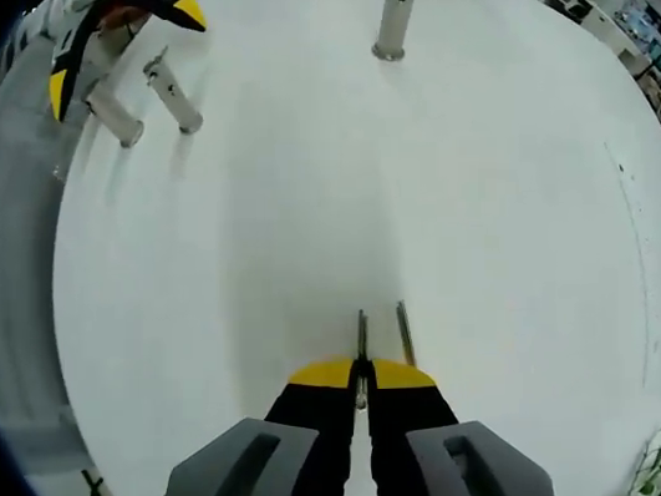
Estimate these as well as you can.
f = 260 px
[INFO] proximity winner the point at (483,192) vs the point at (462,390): the point at (462,390)
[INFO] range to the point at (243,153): 14 cm
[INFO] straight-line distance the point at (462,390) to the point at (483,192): 12 cm
